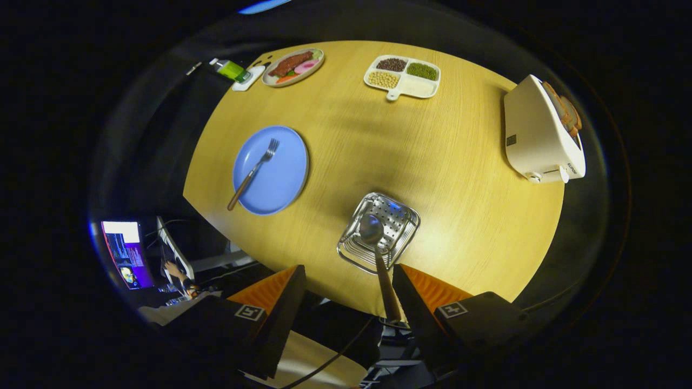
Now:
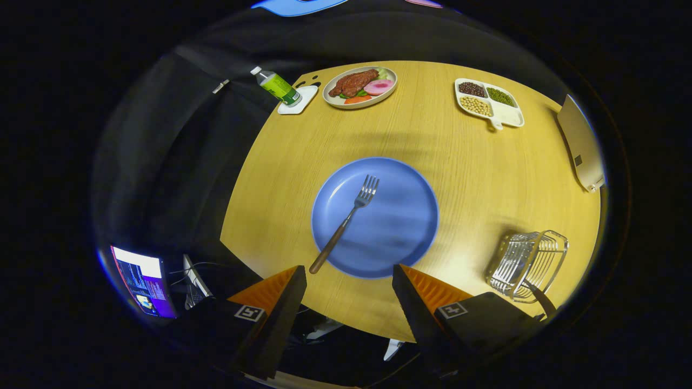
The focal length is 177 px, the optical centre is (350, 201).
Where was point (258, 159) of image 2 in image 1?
[212, 129]
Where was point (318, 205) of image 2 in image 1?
[238, 161]
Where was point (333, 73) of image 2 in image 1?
[281, 54]
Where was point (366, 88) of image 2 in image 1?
[296, 69]
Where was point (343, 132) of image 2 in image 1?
[268, 106]
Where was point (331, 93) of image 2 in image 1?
[270, 73]
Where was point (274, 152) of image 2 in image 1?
[223, 123]
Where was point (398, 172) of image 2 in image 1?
[290, 138]
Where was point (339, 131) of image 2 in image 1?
[266, 105]
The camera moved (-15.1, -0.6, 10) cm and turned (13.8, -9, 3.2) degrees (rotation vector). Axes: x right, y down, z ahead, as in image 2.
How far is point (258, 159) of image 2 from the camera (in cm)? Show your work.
Same point in image 1: (212, 129)
Lens distortion: too large to triangulate
Depth ≈ 45.9 cm
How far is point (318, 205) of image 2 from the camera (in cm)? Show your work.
Same point in image 1: (238, 161)
Lens distortion: too large to triangulate
Depth ≈ 30.1 cm
